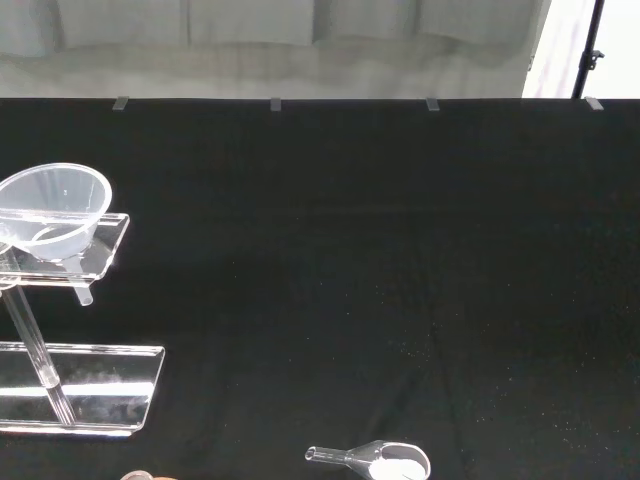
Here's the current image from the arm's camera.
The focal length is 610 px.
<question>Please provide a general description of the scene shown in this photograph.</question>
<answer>The photograph shows a surface covered with black cloth, with a clear plastic stand holding a translucent funnel at the left. A small transparent vessel containing a white substance lies near the bottom edge, and white specks are scattered over the cloth. A pale curtain hangs in the background.</answer>
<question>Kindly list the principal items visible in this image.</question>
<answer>Translucent funnel, clear stand, transparent vessel with white contents, black cloth, pale curtain, dark pole.</answer>
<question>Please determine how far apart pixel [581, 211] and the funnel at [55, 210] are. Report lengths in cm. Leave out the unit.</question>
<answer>65.8</answer>
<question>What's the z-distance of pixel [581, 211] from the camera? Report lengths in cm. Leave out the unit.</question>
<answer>83.0</answer>
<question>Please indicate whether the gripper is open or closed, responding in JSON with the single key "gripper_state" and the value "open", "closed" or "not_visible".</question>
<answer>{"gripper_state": "not_visible"}</answer>
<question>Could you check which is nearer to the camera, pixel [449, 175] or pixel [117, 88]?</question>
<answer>pixel [449, 175]</answer>
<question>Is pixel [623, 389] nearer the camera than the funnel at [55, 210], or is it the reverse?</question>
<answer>funnel at [55, 210]</answer>
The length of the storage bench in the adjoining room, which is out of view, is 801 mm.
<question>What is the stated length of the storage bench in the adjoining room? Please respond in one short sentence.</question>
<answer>The stated length of the storage bench is 801 mm.</answer>
